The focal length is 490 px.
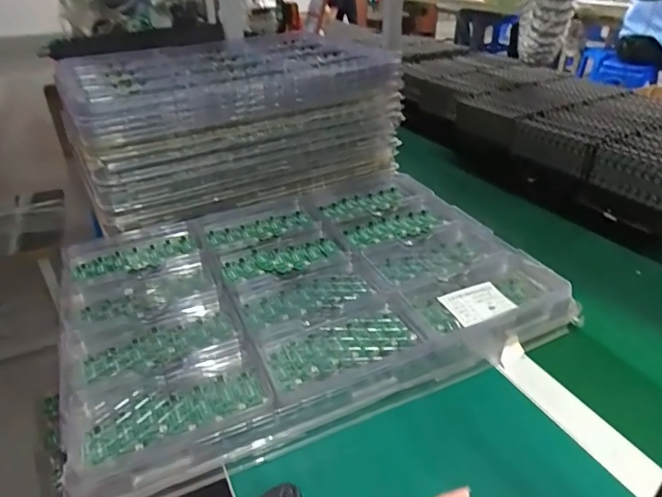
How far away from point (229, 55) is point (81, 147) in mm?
430

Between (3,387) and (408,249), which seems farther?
(3,387)

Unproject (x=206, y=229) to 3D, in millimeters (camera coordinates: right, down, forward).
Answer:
(-190, -28, 745)

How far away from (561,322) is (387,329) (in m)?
0.202

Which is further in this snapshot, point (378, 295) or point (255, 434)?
point (378, 295)

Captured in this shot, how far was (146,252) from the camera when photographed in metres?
0.690

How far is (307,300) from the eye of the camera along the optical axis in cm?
59.6

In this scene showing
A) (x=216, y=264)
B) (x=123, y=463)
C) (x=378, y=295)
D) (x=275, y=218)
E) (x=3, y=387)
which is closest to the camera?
(x=123, y=463)

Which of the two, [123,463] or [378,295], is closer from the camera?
[123,463]

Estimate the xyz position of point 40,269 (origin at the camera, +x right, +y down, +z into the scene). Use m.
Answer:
(-0.985, 0.072, 1.649)

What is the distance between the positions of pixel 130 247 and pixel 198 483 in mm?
393

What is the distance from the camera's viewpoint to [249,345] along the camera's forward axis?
1.697 feet

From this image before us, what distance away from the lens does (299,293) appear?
0.608 metres

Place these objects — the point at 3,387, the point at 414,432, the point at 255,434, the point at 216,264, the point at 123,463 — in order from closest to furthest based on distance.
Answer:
the point at 123,463
the point at 255,434
the point at 414,432
the point at 216,264
the point at 3,387

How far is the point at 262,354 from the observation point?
511 mm

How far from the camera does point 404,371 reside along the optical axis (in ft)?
1.596

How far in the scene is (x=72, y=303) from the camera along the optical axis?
0.603 m

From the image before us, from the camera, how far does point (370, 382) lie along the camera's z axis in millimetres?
475

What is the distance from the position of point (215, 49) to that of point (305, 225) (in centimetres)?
54.9

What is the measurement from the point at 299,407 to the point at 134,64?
2.594 feet

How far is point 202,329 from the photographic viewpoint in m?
0.557

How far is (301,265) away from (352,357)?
171mm

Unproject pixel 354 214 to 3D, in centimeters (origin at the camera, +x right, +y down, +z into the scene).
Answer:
(3.6, -5.3, 75.9)
